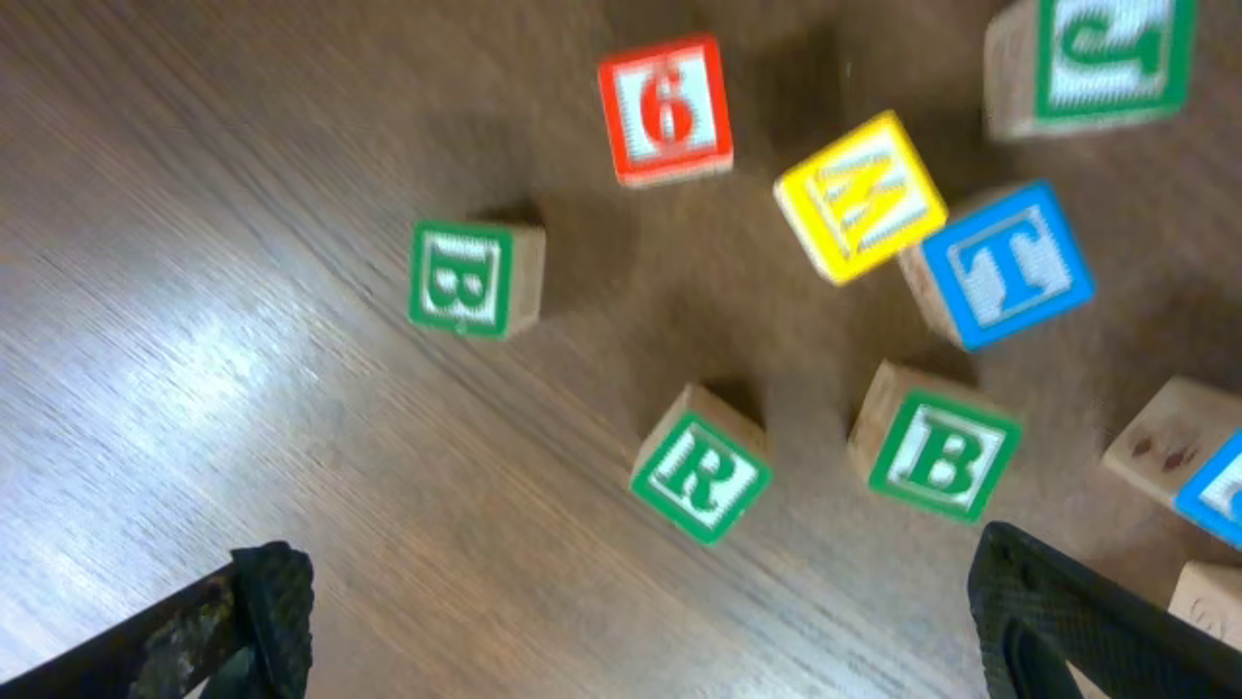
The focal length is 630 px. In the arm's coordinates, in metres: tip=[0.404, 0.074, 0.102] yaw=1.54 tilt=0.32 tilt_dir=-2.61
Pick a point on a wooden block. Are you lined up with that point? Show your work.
Wooden block: at (476, 261)
Where the gripper would land: (670, 420)
Error right in the picture ≈ -0.054 m
Error up in the picture ≈ 0.042 m
Picture right, in the arm's axes = (cos(yaw), sin(yaw)) = (cos(1.54), sin(1.54)) = (0.031, 1.000)
Picture up, in the arm's axes = (-sin(yaw), cos(yaw)) = (-1.000, 0.031)
Move = error right × picture right + error up × picture up = -0.054 × (0.031, 1.000) + 0.042 × (-1.000, 0.031) = (-0.044, -0.053) m
Target = tip + move = (0.404, 0.074) + (-0.044, -0.053) = (0.360, 0.021) m
Length of the move = √((-0.044)² + (-0.053)²) = 0.069 m
Lined up (within 0.02 m)? 0.069 ≥ 0.02, so no
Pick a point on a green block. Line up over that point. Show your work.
Green block: at (1114, 41)
Where the gripper would land: (670, 420)
Error right in the picture ≈ 0.096 m
Error up in the picture ≈ 0.093 m
Picture right, in the arm's axes = (cos(yaw), sin(yaw)) = (cos(1.54), sin(1.54)) = (0.031, 1.000)
Picture up, in the arm's axes = (-sin(yaw), cos(yaw)) = (-1.000, 0.031)
Move = error right × picture right + error up × picture up = 0.096 × (0.031, 1.000) + 0.093 × (-1.000, 0.031) = (-0.090, 0.099) m
Target = tip + move = (0.404, 0.074) + (-0.090, 0.099) = (0.314, 0.173) m
Length of the move = √((-0.090)² + 0.099²) = 0.134 m
Lined up before the move (within 0.02 m)? 0.134 ≥ 0.02, so no
